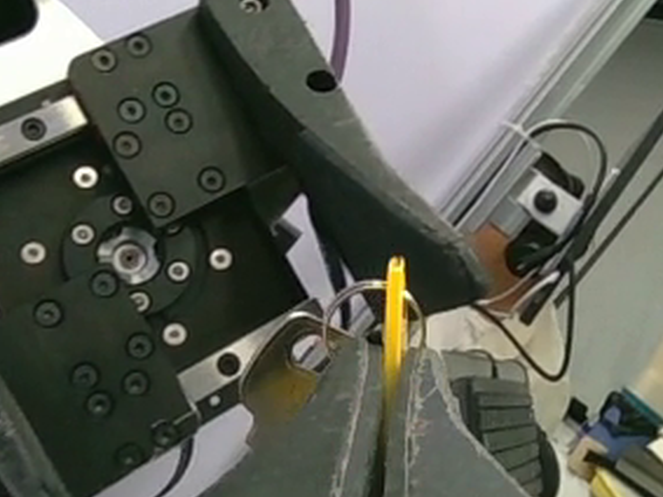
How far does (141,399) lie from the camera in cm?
23.7

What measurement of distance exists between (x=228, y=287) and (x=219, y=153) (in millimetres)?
37

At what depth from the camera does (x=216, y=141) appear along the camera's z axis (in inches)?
10.01

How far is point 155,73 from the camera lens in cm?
25.3

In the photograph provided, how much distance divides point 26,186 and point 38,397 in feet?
0.189

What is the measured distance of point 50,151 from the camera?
0.255 m

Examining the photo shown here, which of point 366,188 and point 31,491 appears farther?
point 366,188

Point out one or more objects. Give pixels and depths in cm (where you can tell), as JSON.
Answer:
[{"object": "bare silver key", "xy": [291, 376], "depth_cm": 25.4}, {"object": "thin keyring", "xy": [376, 296]}]

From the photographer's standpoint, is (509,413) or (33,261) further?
(509,413)

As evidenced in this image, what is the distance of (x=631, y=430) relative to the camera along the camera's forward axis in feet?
9.758

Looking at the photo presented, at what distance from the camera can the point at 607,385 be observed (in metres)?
3.421

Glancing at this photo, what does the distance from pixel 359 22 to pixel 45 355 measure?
62.5 cm

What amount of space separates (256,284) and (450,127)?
0.618 meters

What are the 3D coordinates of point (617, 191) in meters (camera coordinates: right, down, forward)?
(0.237, -0.047, 0.744)

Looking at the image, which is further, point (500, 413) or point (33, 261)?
point (500, 413)

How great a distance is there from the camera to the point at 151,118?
0.822 ft

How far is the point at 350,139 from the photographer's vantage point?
219 millimetres

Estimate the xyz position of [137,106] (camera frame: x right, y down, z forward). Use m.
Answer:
(-0.051, -0.037, 0.250)
